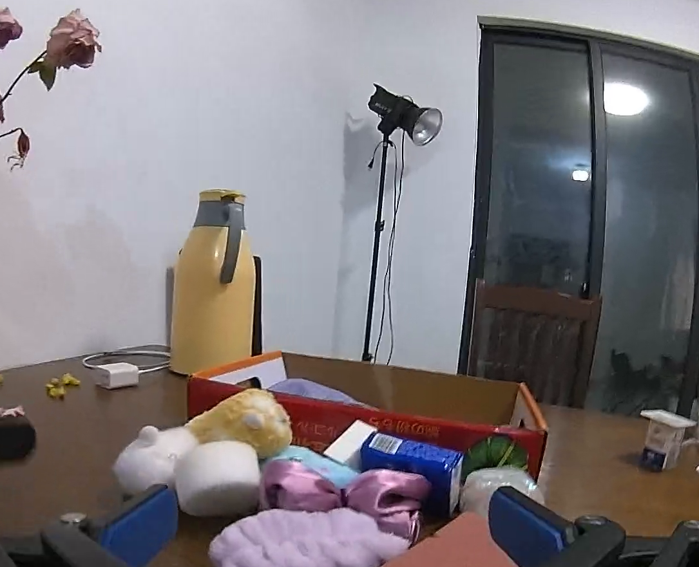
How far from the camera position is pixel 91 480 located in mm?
324

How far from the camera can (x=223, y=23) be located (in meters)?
1.198

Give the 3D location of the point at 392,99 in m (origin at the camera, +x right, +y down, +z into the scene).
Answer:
(0.183, -0.801, 1.951)

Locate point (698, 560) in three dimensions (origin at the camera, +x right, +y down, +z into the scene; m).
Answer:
(0.069, 0.049, 0.062)

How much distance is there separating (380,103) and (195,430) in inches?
74.55

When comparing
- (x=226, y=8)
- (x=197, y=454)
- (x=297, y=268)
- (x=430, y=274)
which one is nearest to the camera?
(x=197, y=454)

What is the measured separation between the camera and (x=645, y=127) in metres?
1.958

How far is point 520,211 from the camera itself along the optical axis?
2168mm

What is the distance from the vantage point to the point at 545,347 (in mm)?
1451

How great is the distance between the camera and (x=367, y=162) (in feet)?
7.302

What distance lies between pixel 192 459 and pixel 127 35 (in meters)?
0.976

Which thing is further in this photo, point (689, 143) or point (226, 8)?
point (689, 143)

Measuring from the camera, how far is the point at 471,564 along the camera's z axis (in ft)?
0.698

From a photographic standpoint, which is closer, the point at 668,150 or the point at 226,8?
the point at 226,8

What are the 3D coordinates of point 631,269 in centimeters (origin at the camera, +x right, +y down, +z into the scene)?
(133.0, -12.5, 199.1)

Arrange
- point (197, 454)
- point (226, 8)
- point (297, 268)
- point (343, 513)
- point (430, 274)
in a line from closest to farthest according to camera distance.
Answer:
point (343, 513) < point (197, 454) < point (226, 8) < point (297, 268) < point (430, 274)

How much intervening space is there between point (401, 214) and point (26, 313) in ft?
5.659

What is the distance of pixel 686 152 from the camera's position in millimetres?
1886

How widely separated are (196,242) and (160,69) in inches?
21.60

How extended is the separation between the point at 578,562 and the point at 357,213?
2206 mm

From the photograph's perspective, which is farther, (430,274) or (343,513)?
(430,274)

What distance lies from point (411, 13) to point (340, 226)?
1.228 metres

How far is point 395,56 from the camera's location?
2.232 metres
